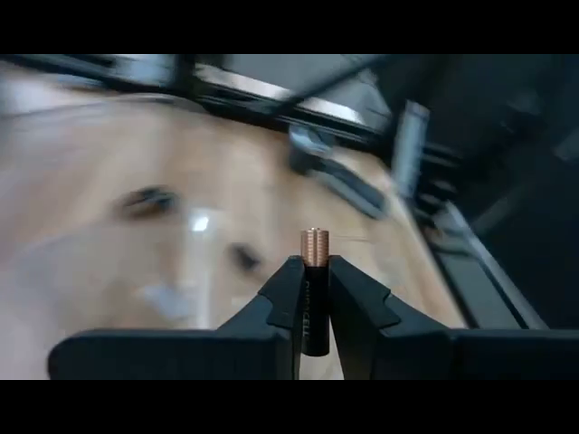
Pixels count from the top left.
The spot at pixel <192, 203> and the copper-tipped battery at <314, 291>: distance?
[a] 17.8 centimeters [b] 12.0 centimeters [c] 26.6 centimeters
c
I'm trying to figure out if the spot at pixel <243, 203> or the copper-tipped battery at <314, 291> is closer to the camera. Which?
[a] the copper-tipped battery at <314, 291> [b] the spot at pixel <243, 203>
a
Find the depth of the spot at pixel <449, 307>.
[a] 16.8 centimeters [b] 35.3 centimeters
b
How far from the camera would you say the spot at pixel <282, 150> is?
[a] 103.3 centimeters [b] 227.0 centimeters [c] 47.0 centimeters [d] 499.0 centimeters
c
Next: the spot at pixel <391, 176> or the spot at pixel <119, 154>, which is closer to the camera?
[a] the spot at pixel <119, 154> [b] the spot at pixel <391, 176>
a
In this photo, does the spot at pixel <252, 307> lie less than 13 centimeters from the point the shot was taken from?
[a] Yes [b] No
a
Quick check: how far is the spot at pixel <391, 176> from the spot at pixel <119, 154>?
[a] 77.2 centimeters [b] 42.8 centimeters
b
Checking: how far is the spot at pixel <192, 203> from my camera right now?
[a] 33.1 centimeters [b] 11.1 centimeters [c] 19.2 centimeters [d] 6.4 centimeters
a
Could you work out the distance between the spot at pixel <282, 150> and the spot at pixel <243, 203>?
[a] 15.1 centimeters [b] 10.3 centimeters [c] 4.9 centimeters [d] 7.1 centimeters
a
